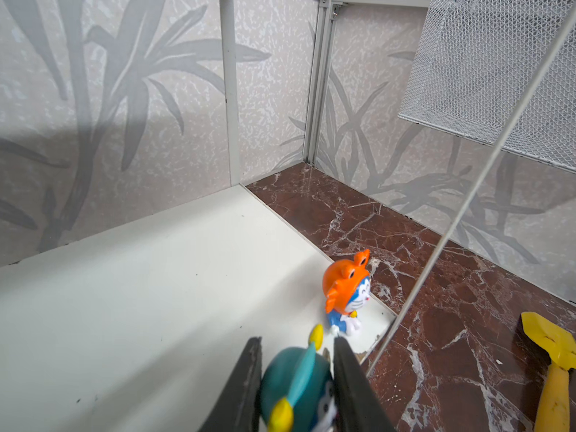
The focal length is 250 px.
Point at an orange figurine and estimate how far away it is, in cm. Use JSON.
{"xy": [347, 294], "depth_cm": 13.4}
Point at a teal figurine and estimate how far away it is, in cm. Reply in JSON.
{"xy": [292, 389], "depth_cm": 7.4}
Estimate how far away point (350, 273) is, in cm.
13.4
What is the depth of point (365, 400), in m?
0.064
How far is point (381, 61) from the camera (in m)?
0.544
